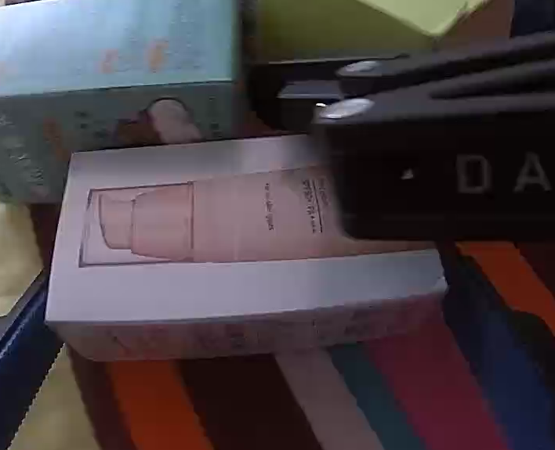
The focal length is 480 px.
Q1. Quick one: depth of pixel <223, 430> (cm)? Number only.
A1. 11.3

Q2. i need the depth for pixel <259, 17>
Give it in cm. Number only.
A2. 13.5

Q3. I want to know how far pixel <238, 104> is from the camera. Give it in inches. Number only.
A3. 4.5

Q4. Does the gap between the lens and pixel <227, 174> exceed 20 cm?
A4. no

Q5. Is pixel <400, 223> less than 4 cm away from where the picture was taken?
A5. no

